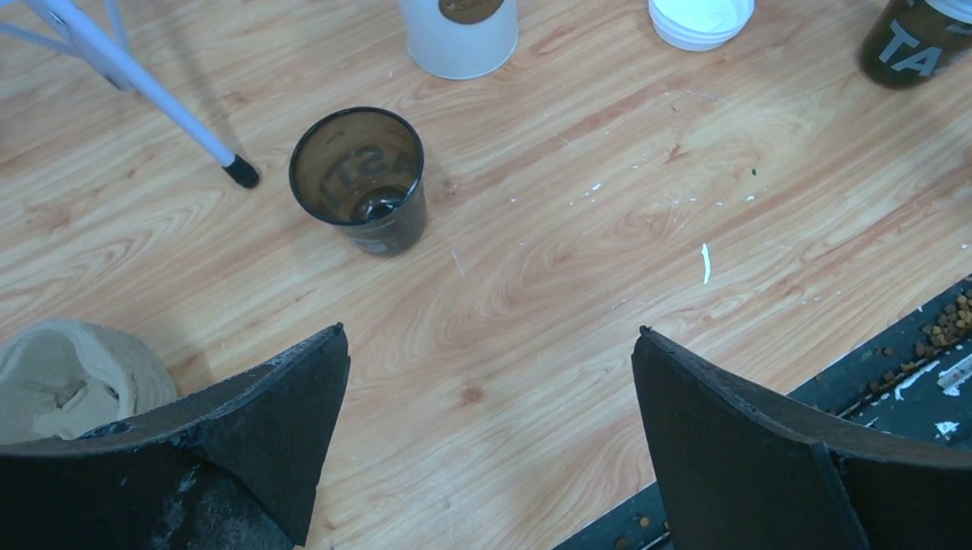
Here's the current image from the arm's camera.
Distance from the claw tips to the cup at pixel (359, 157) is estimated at 27.1 centimeters.
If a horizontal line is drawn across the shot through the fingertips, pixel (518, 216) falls above it.
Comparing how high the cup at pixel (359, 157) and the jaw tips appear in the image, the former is higher.
